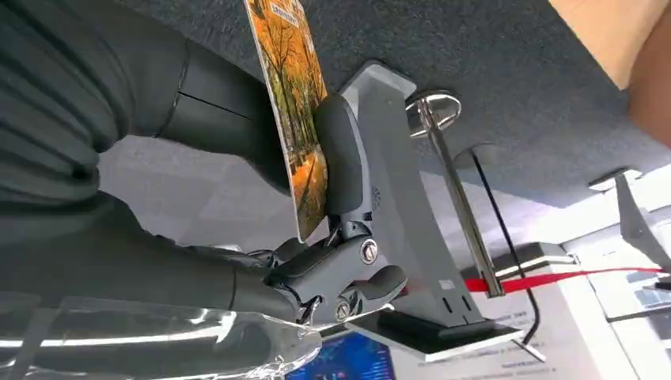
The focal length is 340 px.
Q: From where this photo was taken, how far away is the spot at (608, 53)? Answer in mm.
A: 401
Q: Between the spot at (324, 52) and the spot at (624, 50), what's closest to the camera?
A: spot at (624, 50)
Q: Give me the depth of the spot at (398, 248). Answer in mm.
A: 1121
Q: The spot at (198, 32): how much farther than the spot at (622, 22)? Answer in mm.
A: 754
